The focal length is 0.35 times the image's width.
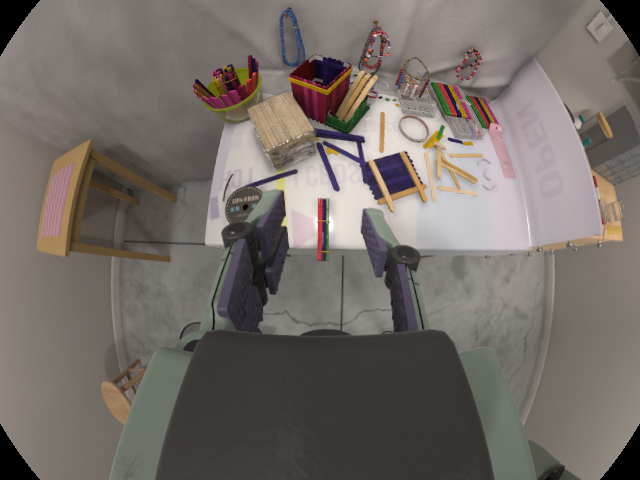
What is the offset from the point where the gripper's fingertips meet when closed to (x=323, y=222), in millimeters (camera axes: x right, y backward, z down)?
(4, -260, -27)

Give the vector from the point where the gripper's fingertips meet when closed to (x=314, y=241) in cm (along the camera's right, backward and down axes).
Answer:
(-1.2, -26.6, 0.6)

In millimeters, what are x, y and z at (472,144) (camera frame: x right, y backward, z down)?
(375, -422, -235)

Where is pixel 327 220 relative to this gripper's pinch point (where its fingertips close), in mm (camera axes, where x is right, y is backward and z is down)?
(11, -260, -31)

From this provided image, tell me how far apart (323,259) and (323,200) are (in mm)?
106

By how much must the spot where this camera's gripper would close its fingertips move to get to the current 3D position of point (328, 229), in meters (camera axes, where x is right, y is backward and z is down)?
(0.012, -0.258, -0.015)

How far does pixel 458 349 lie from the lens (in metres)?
1.043

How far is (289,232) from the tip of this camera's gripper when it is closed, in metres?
0.275

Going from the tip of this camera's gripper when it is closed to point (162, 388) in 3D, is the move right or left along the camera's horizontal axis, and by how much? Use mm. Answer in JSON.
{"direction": "left", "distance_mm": 35}

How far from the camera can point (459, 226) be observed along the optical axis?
15.66 inches

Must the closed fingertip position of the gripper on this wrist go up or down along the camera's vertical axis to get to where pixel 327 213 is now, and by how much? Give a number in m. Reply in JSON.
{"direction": "up", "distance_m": 0.043}

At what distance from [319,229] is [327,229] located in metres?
0.014

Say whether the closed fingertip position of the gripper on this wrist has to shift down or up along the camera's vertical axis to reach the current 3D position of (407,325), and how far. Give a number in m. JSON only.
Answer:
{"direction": "down", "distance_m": 0.032}

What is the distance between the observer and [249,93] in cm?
36.7

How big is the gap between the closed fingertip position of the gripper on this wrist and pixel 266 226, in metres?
0.043

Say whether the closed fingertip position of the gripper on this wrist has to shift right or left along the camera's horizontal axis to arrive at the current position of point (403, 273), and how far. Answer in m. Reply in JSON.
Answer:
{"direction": "right", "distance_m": 0.032}

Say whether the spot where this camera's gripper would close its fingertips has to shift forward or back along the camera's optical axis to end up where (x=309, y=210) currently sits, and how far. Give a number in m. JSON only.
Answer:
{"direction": "forward", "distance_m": 0.274}

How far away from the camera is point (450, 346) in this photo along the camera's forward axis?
0.79 inches

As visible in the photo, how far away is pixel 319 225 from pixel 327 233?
20 millimetres

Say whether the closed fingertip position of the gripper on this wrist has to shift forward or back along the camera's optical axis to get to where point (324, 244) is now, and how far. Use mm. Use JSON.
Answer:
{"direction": "forward", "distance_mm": 255}
